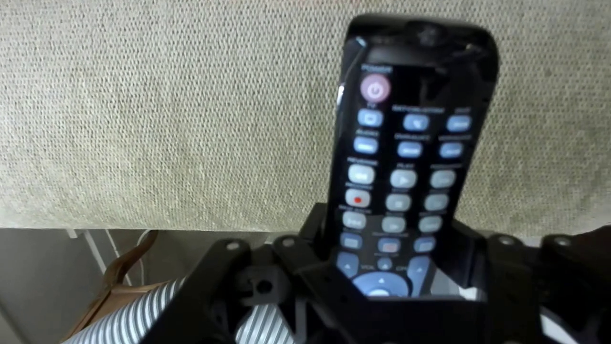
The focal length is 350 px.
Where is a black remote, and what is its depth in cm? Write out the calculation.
Position in the image: (403, 144)
Edge pixels: (334, 149), (468, 165)
Span in the image = √((468 − 334)² + (165 − 149)²) = 135 px
Real span ≈ 4.6 cm
Depth = focal length × real span / span in the image = 350 × 4.6 / 135 = 11.9 cm
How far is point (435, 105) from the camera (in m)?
0.108
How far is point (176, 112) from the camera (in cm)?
24.3
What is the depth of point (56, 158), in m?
0.267
